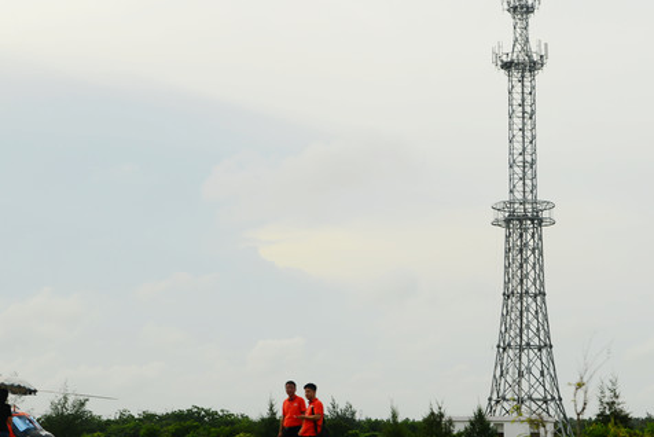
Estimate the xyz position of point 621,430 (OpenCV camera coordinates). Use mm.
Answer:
(7076, 5113, 20640)

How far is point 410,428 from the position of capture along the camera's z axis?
43.0m

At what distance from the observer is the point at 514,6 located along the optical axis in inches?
1756

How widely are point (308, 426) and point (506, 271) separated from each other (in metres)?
31.5

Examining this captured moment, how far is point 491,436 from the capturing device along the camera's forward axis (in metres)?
35.9

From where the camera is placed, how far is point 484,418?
118 feet

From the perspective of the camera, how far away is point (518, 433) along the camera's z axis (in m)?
40.0

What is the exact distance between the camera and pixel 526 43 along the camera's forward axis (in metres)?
43.8

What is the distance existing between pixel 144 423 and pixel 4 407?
1445 inches

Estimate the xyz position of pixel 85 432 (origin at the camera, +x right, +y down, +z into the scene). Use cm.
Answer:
(-1162, 1029, 3958)

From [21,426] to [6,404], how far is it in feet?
30.0

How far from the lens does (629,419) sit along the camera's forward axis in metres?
30.5

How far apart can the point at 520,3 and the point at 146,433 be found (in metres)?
29.7

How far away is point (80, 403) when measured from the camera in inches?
1504

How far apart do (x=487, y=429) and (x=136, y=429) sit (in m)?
20.0

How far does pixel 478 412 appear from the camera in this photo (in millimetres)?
36281

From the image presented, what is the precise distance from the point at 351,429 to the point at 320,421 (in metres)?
32.9

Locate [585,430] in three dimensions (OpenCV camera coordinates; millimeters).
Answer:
(6759, 5559, 22378)
